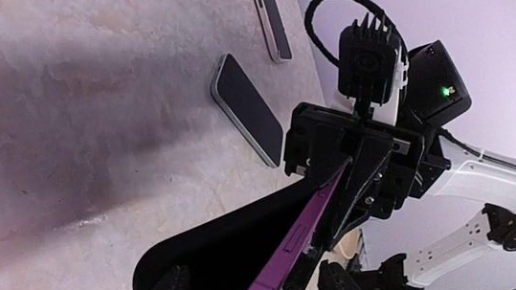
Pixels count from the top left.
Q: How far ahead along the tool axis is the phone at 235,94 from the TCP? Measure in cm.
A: Approx. 28.3cm.
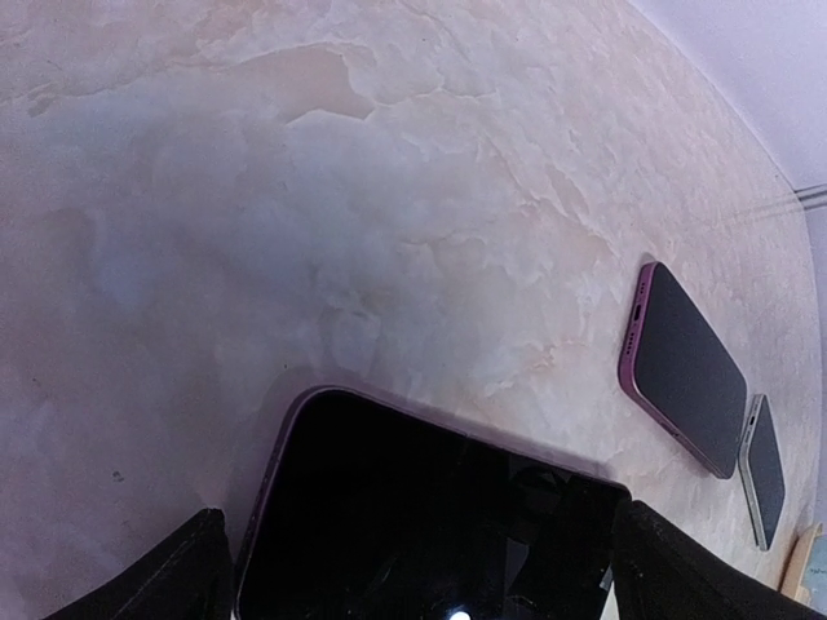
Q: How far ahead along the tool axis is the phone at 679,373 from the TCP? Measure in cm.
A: Approx. 10.4cm.
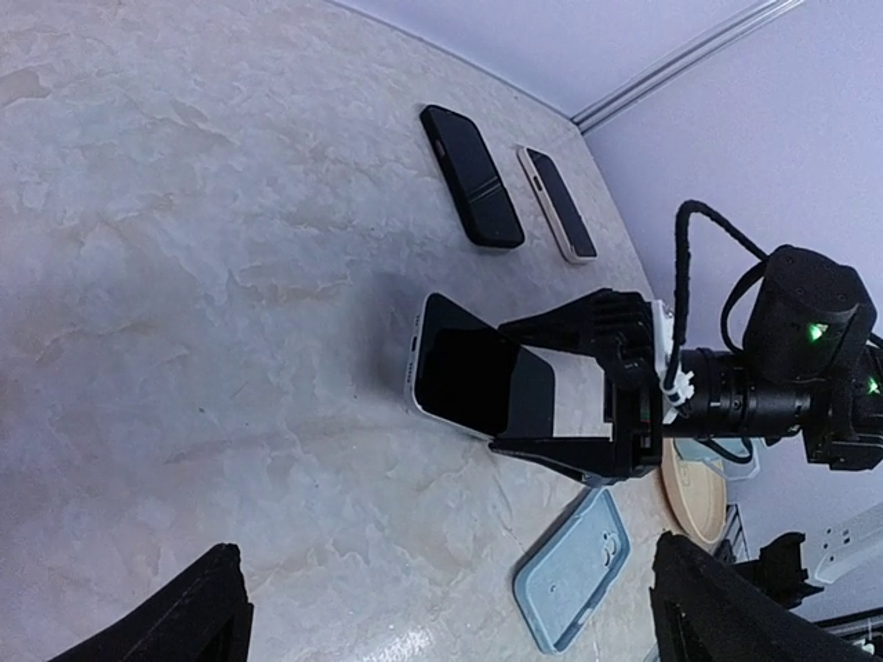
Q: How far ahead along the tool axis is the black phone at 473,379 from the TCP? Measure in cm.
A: Approx. 17.2cm.
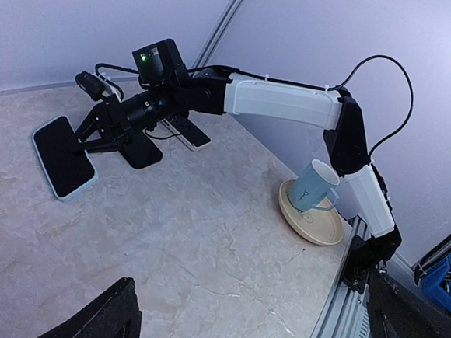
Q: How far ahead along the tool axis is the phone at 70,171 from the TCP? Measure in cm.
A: Approx. 25.7cm.
